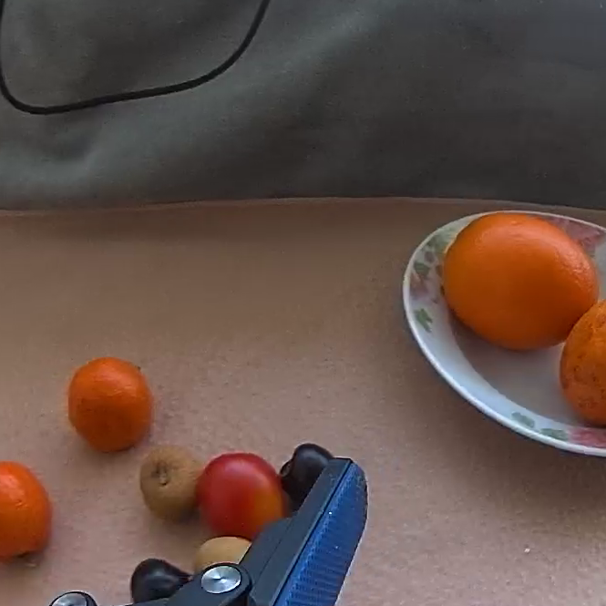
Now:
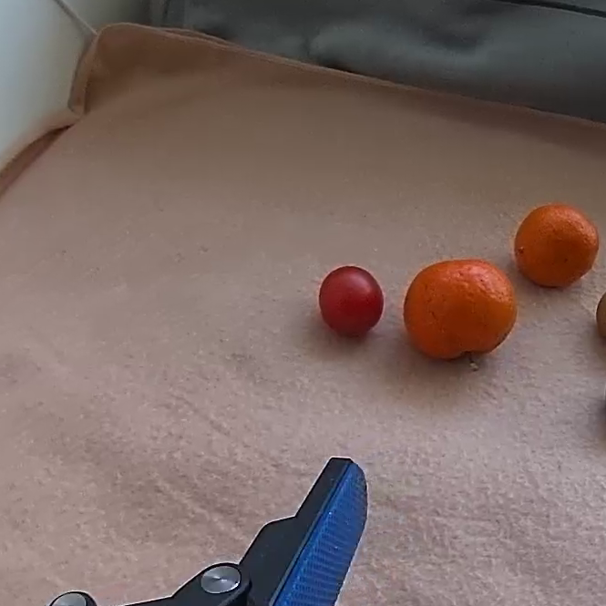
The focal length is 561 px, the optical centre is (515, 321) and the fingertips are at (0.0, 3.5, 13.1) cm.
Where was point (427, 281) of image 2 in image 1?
out of view
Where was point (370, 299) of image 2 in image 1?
out of view
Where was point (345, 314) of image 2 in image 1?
out of view
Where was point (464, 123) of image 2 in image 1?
[86, 242]
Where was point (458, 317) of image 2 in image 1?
out of view
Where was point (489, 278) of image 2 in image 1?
[6, 483]
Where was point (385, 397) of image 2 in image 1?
out of view
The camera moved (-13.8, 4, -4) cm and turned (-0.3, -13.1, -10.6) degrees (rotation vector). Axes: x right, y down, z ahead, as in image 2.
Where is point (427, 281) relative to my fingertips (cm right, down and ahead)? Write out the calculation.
Same point in image 1: out of view, so can't triangulate
Depth by eye ~ 18.9 cm
Right of the camera = (x - centre x) * depth / focal length = (427 - 515) * 18.9 / 561 = -3.0 cm
Down from the camera = (y - centre y) * depth / focal length = (281 - 321) * 18.9 / 561 = -1.3 cm
Offset = (right, down, depth) - fingertips = (-3.0, -1.3, 18.9) - (0.0, 3.5, 13.1) = (-3.0, -4.8, 5.8) cm
Would the fingertips close on that exact spot? no
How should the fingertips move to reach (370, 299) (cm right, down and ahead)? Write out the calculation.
Same point in image 1: out of view, so can't triangulate
Depth by eye ~ 19.5 cm
Right of the camera ~ -5.2 cm
Down from the camera ~ -0.8 cm
Offset = (right, down, depth) - fingertips = (-5.2, -0.8, 19.5) - (0.0, 3.5, 13.1) = (-5.2, -4.3, 6.4) cm
Would the fingertips close on that exact spot? no
